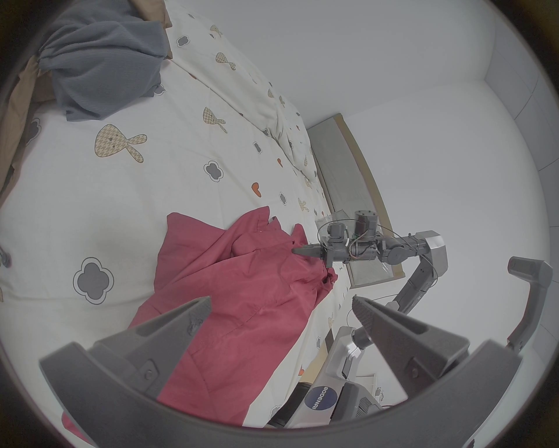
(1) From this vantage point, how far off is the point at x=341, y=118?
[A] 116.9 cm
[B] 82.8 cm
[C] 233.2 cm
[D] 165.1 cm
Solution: [A]
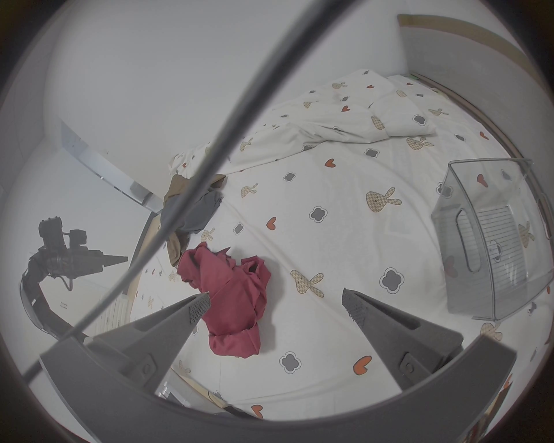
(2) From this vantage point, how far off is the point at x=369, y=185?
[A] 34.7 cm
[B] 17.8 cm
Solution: [A]
